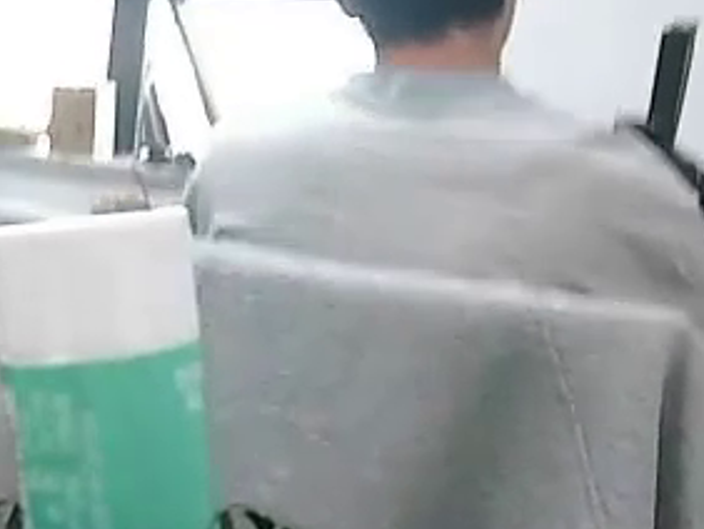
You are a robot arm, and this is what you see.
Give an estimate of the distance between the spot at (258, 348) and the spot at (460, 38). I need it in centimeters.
33.9 centimeters

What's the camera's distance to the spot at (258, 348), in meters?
0.542 meters

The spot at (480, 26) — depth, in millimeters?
801 millimeters

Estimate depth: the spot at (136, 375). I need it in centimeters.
11.3 centimeters

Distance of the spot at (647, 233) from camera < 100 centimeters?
Yes

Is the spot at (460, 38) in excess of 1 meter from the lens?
No

